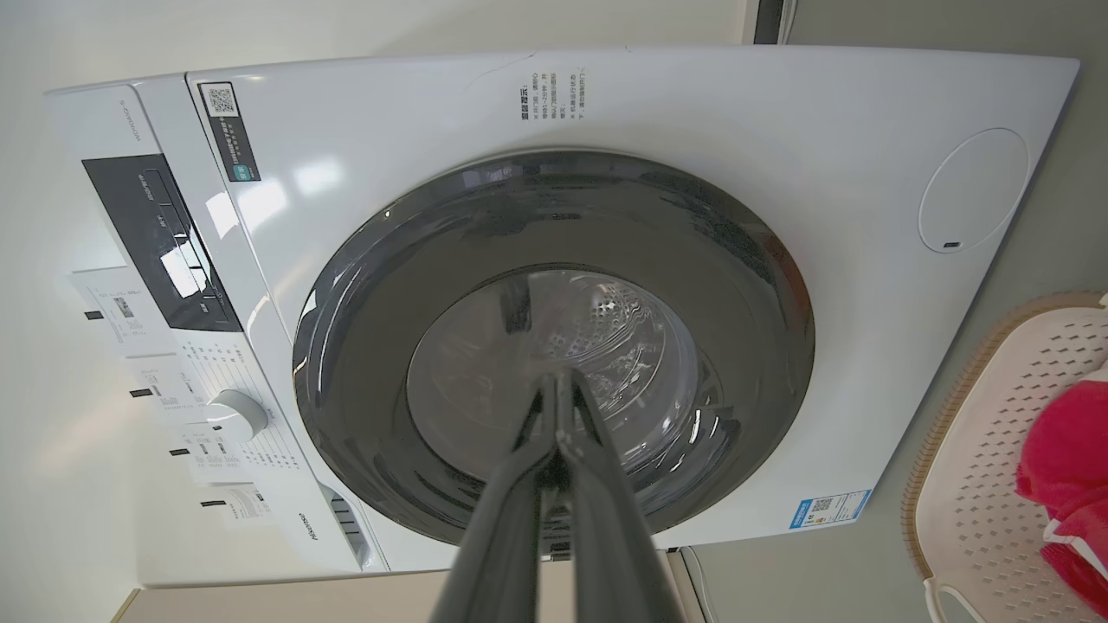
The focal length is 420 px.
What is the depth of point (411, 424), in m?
0.377
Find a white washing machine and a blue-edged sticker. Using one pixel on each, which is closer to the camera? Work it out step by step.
White washing machine: at (694, 221), depth ≈ 29.3 cm
Blue-edged sticker: at (840, 507), depth ≈ 53.5 cm
Depths: 29.3 < 53.5
Closer to the camera: white washing machine
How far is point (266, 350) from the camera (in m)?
0.341
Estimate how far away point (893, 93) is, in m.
0.298
